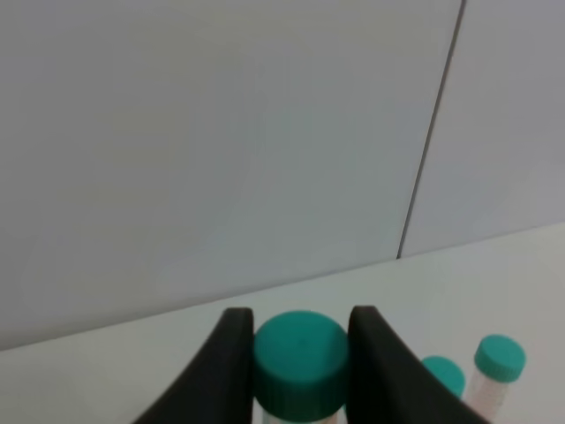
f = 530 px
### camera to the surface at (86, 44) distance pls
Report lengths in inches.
11 inches

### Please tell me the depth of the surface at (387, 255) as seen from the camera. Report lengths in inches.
20 inches

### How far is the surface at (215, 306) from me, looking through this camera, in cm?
42 centimeters

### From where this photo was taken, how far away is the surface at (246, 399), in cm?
11 centimeters

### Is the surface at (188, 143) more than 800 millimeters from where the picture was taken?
No

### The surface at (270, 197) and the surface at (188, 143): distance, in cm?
8 centimeters

